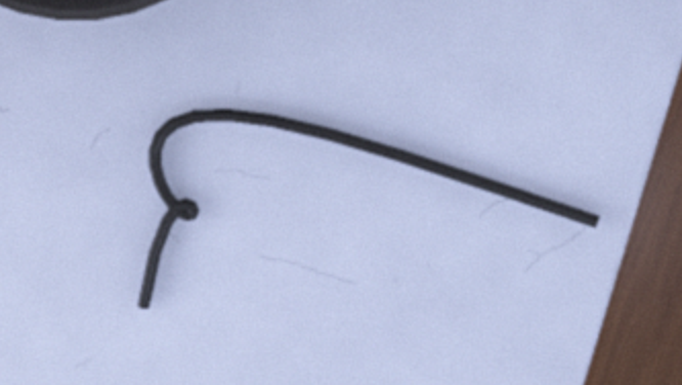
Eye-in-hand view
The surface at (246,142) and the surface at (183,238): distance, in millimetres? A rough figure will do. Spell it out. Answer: forty-six millimetres
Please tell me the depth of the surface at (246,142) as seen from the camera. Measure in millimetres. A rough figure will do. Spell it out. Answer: three hundred twenty-eight millimetres
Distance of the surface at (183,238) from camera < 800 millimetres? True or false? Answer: true
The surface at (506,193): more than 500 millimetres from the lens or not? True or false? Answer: false
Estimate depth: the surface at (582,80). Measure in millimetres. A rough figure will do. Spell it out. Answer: three hundred millimetres
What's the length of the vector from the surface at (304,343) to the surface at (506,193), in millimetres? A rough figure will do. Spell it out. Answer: ninety-seven millimetres
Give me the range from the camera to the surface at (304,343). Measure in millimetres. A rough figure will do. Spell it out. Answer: three hundred forty-one millimetres
